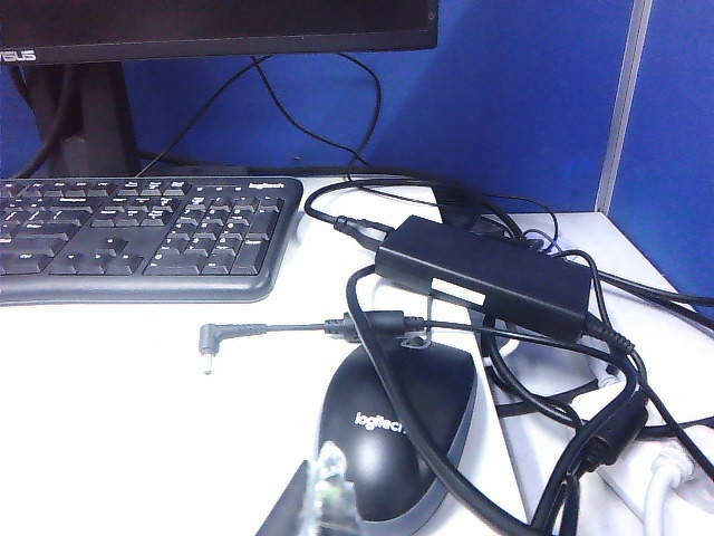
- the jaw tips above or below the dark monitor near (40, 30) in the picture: Below.
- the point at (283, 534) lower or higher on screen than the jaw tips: Lower.
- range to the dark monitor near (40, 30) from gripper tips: 0.418 meters.
